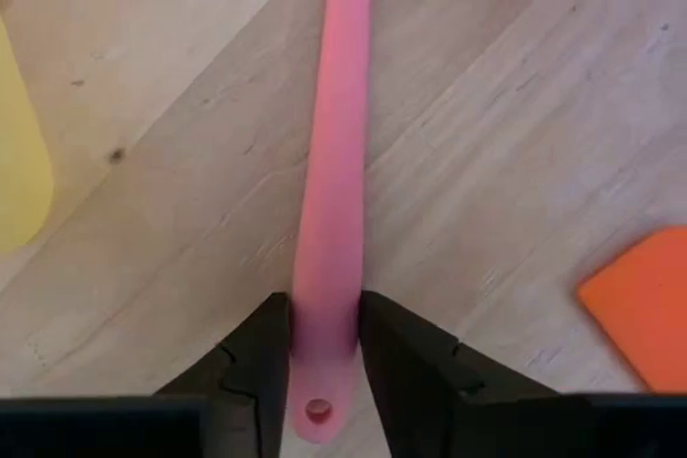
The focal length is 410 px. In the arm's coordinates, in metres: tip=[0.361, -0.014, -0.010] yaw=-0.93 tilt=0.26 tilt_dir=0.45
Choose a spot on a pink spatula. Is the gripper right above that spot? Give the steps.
Pink spatula: pixel (332, 229)
Spot straight below the gripper: (321, 304)
Error right in the picture ≈ 0.002 m
Error up in the picture ≈ 0.021 m
Picture right, in the arm's axes = (cos(yaw), sin(yaw)) = (cos(-0.93), sin(-0.93)) = (0.598, -0.802)
Picture up, in the arm's axes = (-sin(yaw), cos(yaw)) = (0.802, 0.598)
Move = error right × picture right + error up × picture up = 0.002 × (0.598, -0.802) + 0.021 × (0.802, 0.598) = (0.018, 0.011) m
Goal = tip + move = (0.361, -0.014) + (0.018, 0.011) = (0.379, -0.003) m
Length of the move = √(0.018² + 0.011²) = 0.021 m
Lined up (within 0.02 m)? 0.021 ≥ 0.02, so no
